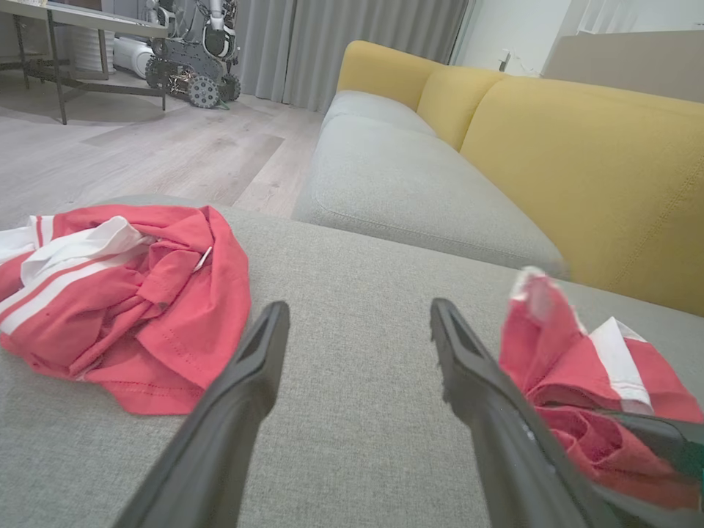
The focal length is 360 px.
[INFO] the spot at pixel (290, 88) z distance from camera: 3.397 m.
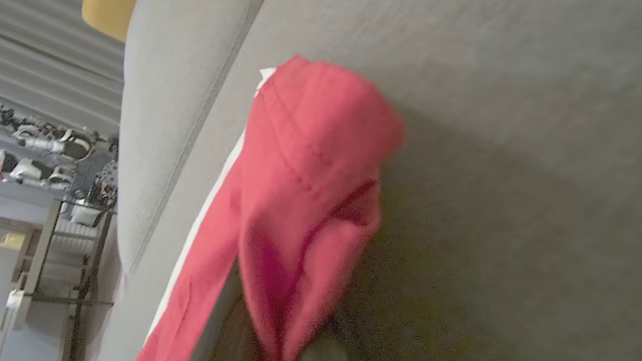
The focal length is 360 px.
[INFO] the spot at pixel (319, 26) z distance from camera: 0.188 m.
